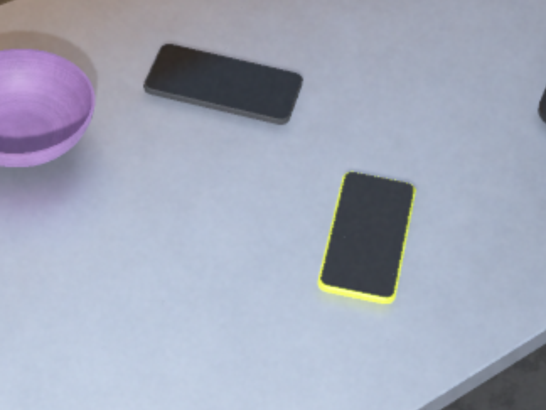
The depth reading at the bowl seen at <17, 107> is 1.44 metres.
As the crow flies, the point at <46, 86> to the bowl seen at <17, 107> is 0.03 metres.
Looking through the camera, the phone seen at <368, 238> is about 1.36 metres away.
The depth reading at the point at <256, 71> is 1.50 metres.
